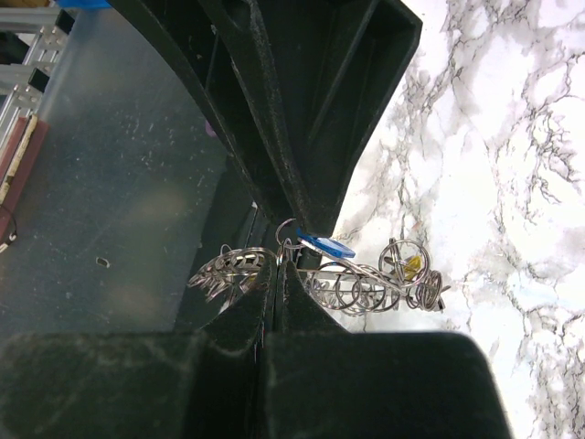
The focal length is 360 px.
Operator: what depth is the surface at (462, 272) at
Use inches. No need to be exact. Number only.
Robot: 14
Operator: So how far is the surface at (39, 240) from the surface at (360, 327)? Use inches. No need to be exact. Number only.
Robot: 19
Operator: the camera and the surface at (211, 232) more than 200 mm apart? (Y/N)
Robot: Y.
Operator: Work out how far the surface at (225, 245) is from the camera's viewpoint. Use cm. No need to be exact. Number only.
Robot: 43
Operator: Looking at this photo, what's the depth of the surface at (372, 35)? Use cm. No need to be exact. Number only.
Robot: 12
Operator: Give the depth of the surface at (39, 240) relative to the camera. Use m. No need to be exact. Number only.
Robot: 0.52
